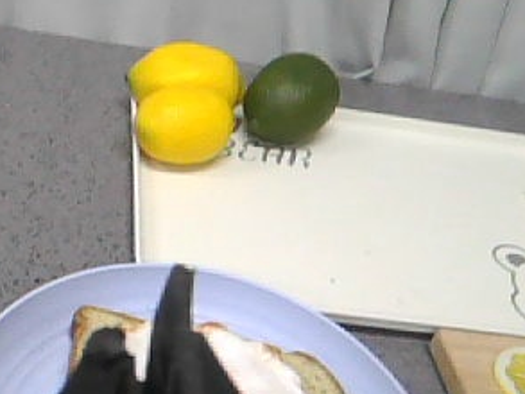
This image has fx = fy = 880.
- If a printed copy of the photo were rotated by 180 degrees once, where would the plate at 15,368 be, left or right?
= right
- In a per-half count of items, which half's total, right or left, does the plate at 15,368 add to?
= left
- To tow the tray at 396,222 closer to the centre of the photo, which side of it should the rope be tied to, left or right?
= left
